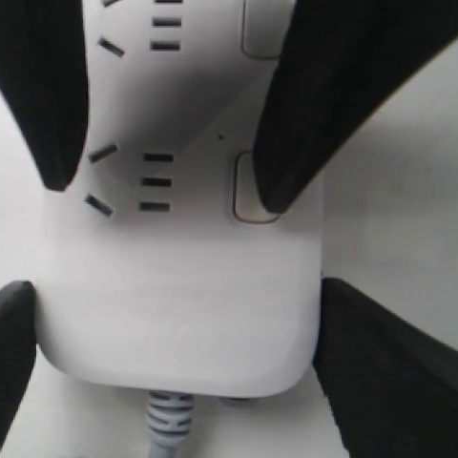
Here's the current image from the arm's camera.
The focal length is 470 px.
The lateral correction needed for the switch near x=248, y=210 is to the right.
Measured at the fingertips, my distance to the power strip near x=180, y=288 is 1.6cm.
